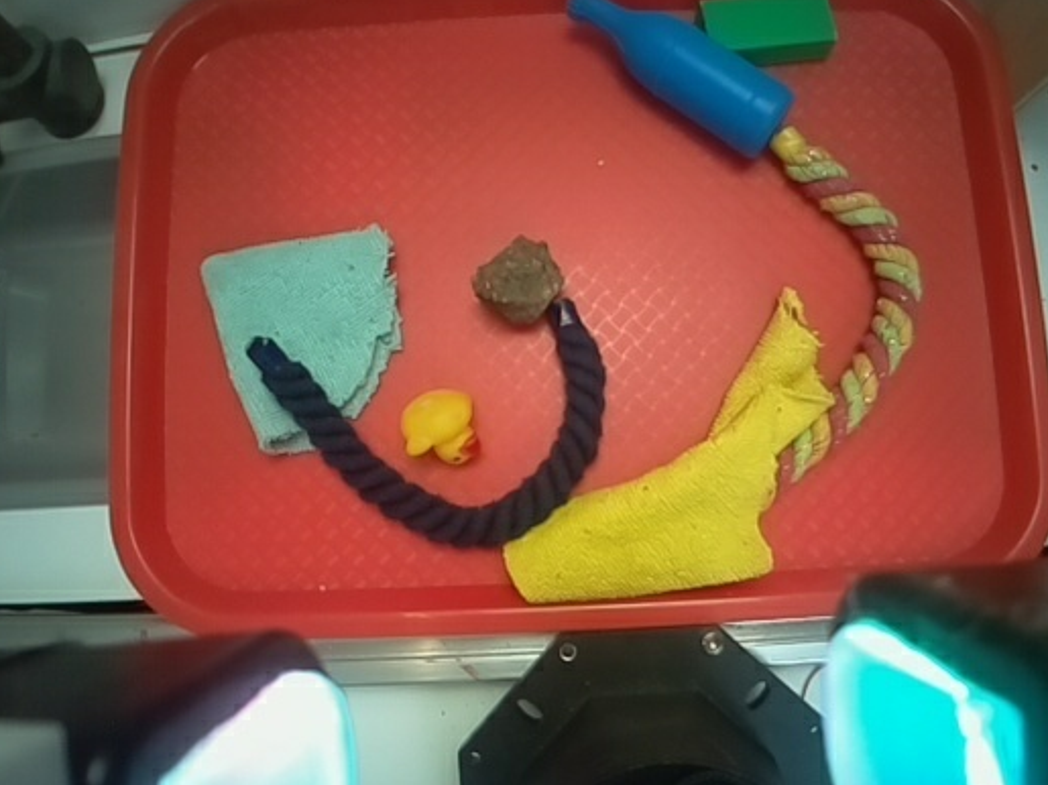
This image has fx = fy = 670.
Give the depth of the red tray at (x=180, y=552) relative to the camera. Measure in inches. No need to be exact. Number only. 11
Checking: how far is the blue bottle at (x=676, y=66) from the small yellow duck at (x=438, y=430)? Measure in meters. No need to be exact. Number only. 0.19
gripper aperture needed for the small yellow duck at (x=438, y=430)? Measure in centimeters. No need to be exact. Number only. 3
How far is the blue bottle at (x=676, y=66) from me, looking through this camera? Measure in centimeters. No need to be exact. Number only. 29
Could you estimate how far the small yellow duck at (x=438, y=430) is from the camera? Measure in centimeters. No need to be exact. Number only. 29
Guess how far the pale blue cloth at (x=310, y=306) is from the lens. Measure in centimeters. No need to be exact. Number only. 29
